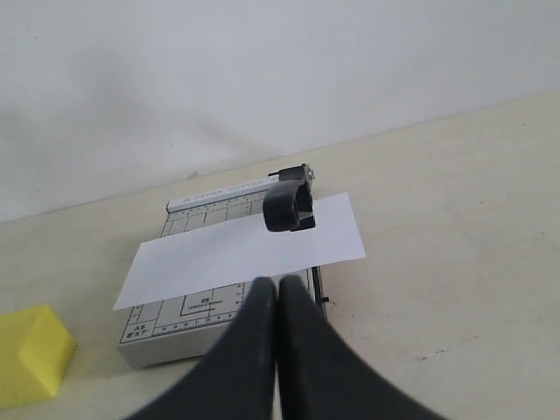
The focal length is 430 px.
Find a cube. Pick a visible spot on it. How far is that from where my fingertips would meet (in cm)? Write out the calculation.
Where the fingertips would meet: pixel (276, 305), depth ≈ 12.0 cm
Cube: pixel (38, 347), depth ≈ 39.5 cm
Forward = object depth − fingertip depth = 39.5 − 12.0 = 27.5 cm
Right of the fingertips ≈ -21.8 cm
Down from the fingertips ≈ 11.0 cm
Distance = √(forward² + right² + down²) = √(27.5² + (-21.8)² + 11.0²) = 36.8 cm
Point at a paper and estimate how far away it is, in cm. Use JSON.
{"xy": [234, 251], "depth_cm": 45.1}
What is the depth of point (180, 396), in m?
0.064
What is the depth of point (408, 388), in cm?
31.3
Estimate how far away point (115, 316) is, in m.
0.475
